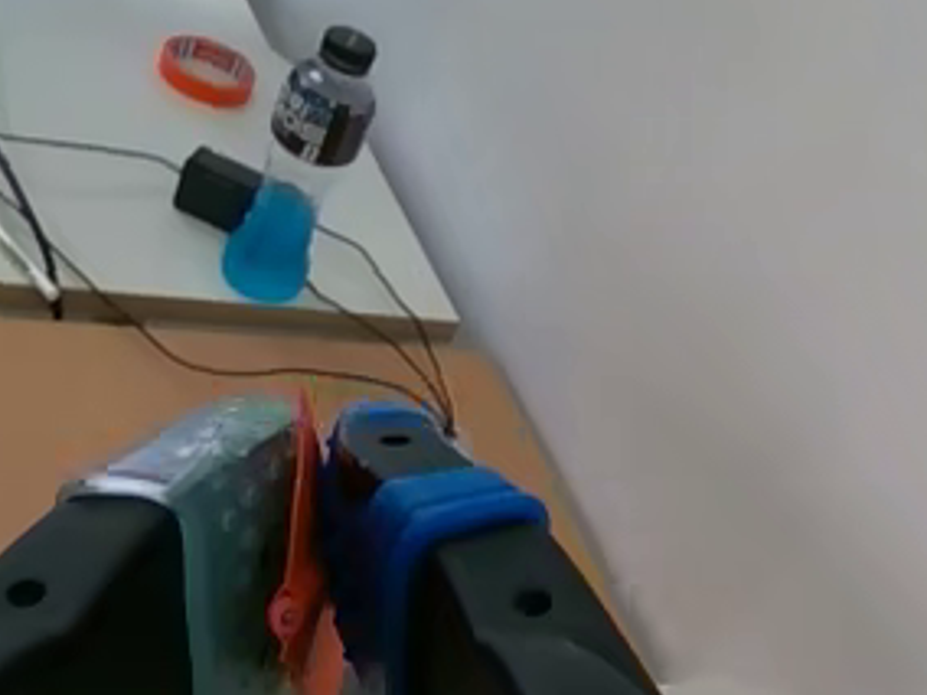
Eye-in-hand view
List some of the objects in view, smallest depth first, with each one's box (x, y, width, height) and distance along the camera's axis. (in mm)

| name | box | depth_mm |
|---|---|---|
| plastic bottle | [222, 26, 157, 277] | 903 |
| black power adapter | [173, 147, 91, 88] | 1029 |

